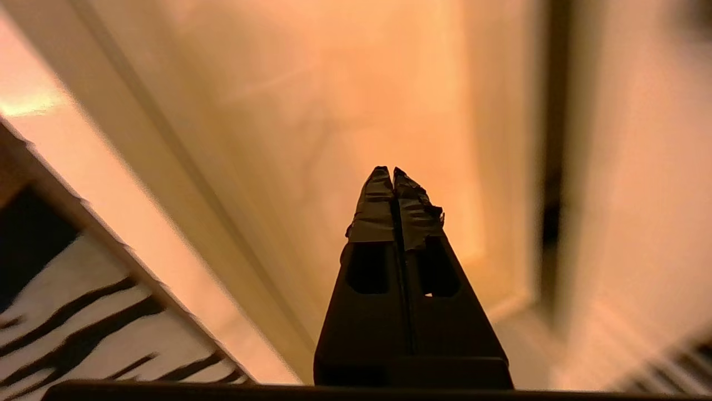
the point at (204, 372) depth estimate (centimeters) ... 73.1
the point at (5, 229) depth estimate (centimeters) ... 50.1
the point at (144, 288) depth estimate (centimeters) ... 61.1
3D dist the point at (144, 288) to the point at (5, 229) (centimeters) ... 20.4
